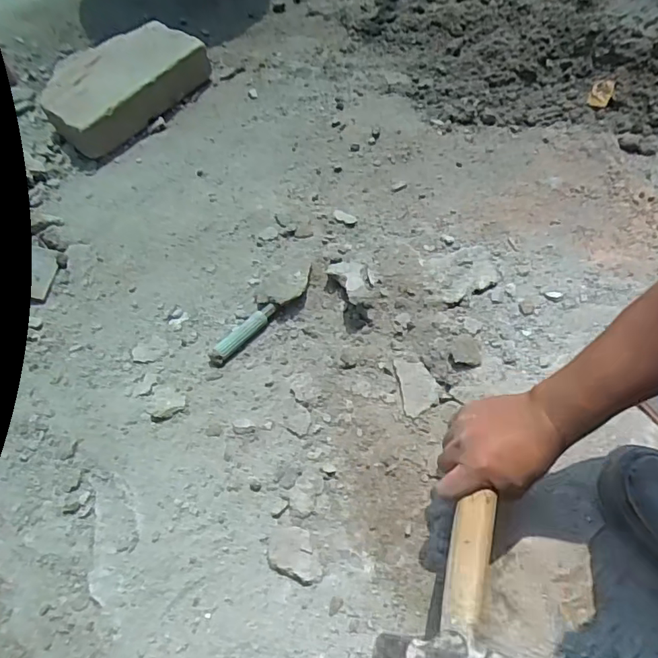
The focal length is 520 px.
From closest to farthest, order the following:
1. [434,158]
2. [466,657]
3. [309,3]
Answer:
1. [466,657]
2. [434,158]
3. [309,3]

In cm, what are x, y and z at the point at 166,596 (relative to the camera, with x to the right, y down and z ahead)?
(-15.4, 25.3, 49.0)

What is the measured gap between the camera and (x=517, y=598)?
476mm

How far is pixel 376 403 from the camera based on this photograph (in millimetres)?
605

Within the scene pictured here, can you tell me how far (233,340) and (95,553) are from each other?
27.7cm

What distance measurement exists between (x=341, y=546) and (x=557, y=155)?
2.443 feet

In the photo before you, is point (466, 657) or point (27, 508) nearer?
point (466, 657)

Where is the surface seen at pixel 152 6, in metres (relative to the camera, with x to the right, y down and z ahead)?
(-0.429, -0.784, 1.258)

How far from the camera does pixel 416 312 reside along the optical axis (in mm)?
669

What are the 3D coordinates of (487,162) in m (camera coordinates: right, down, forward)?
(0.270, -0.284, 0.884)

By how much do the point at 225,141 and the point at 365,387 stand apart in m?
0.584

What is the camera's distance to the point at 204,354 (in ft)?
2.205

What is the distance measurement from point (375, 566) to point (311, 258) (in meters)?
0.411

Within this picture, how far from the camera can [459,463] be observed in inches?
17.37

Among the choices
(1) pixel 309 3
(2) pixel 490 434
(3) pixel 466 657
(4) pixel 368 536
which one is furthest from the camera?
(1) pixel 309 3

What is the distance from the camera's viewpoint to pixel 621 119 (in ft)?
3.043

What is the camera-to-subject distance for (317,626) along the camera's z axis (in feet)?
1.546

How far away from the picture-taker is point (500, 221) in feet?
2.593

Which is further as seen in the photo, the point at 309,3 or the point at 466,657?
the point at 309,3

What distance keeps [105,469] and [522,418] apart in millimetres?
446

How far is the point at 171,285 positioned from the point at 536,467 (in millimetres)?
544

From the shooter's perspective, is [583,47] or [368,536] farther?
[583,47]

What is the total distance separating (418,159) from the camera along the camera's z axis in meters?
0.895
